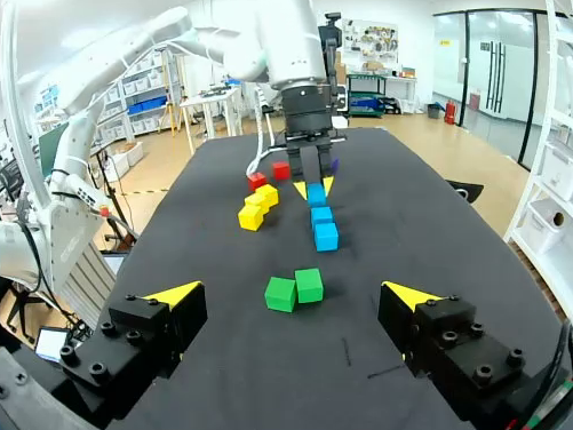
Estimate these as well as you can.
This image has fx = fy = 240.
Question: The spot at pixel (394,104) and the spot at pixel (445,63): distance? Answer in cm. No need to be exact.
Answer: 154cm

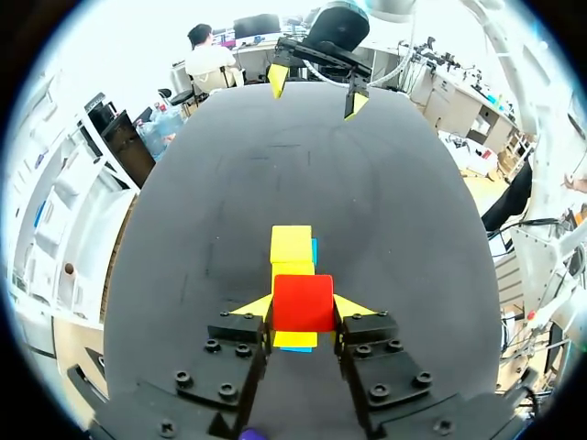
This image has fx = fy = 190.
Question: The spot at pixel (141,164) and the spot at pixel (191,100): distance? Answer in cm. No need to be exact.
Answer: 96cm

